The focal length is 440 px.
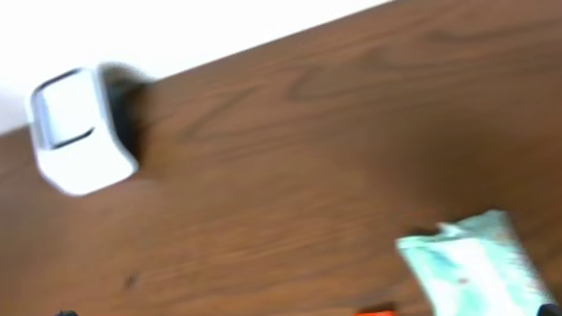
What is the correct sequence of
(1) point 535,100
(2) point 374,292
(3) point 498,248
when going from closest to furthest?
(3) point 498,248, (2) point 374,292, (1) point 535,100

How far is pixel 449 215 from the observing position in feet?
1.238

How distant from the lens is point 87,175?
509mm

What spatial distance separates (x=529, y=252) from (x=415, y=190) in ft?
0.352

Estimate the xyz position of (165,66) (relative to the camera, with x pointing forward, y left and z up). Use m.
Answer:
(0.582, 0.147, 0.117)

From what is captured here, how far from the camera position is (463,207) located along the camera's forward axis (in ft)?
1.236

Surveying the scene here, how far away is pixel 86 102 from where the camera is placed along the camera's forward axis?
0.500 meters

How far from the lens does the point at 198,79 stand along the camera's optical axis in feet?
1.878

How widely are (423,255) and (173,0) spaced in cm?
37.8

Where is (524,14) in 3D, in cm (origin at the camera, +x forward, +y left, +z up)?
(45.5, -25.2, 14.9)

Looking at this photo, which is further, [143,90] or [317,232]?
[143,90]

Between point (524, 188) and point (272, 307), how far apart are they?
0.795 feet

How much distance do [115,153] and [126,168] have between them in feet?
0.085

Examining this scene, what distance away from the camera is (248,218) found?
445mm

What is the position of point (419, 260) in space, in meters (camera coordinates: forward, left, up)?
(0.344, -0.111, -0.082)

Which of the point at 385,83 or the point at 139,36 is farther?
the point at 139,36

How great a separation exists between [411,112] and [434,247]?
0.502ft

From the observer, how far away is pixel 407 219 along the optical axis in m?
0.388

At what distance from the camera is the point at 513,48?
43.9 centimetres

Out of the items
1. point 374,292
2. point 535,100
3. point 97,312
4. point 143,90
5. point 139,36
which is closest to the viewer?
point 374,292

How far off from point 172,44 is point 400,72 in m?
0.276

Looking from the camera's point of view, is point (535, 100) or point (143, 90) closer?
point (535, 100)

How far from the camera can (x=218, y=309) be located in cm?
40.7
